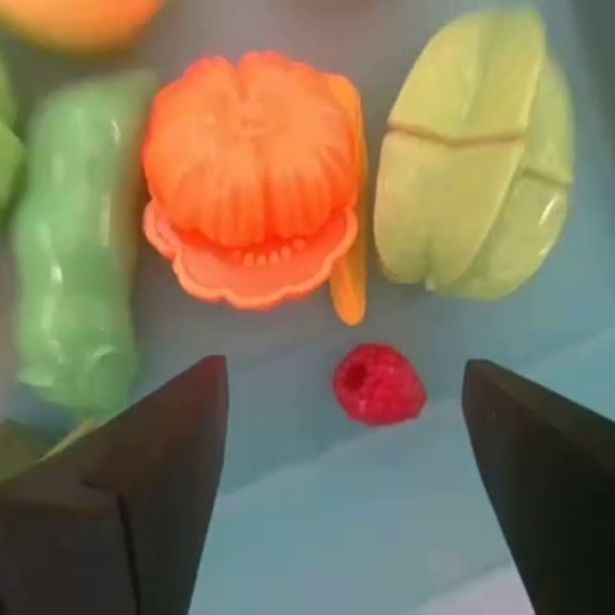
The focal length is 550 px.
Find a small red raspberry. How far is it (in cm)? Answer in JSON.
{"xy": [378, 385], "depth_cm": 15.6}
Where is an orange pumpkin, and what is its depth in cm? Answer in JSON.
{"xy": [253, 171], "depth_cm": 12.4}
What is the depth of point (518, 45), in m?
0.13
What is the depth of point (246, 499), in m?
0.17
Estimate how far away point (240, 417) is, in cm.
16.8
